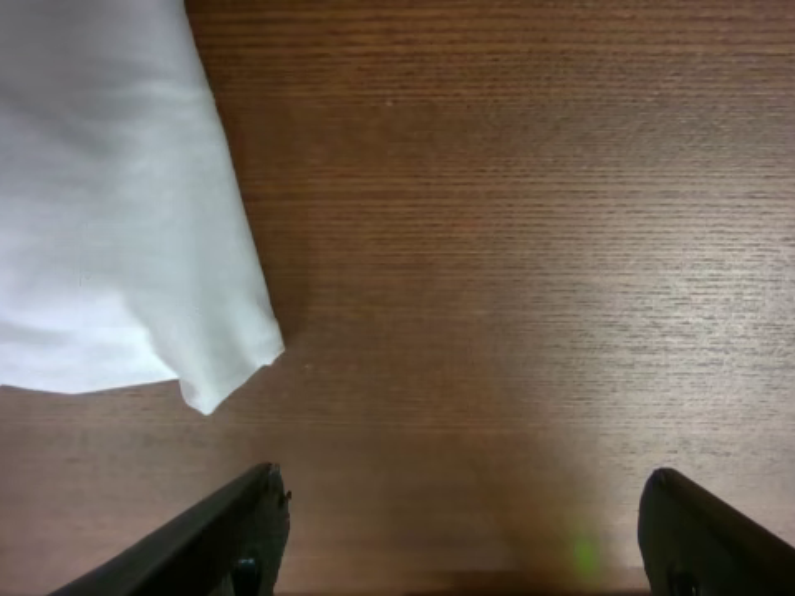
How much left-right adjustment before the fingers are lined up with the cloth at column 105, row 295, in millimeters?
135 mm left.
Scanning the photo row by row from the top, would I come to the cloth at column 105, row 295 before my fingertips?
Yes.
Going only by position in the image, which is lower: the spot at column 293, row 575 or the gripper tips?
The spot at column 293, row 575.
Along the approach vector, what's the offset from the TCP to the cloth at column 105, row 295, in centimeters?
Roughly 10.9 cm.
